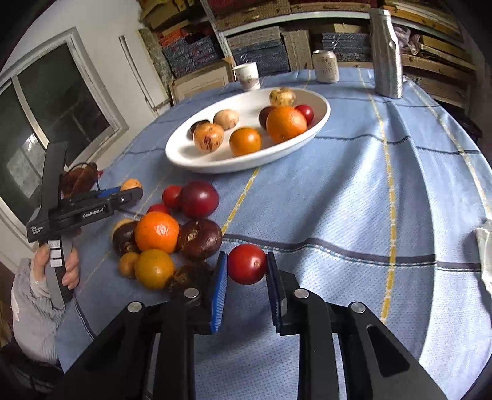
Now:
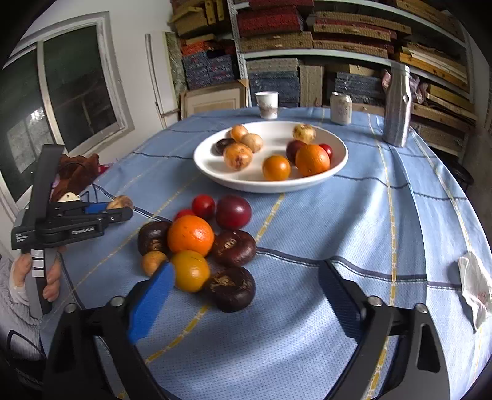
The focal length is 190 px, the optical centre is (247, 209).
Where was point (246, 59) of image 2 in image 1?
[226, 37]
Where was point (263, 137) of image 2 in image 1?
[240, 110]
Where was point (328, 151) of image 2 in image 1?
[307, 111]
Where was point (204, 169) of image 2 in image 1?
[173, 158]
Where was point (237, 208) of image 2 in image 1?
[200, 195]
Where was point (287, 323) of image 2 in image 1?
[251, 323]
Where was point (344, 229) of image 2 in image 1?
[327, 201]
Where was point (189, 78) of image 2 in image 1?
[174, 67]
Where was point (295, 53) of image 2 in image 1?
[275, 21]
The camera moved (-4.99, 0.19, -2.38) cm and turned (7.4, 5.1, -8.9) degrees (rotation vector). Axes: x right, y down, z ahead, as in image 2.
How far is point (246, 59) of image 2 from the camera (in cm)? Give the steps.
Match in image 1: (226, 37)
Lens distortion: too large to triangulate
Estimated depth ≈ 112.0 cm
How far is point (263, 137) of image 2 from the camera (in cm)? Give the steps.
Match in image 1: (240, 110)
Lens distortion: too large to triangulate
Estimated depth ≈ 38.4 cm
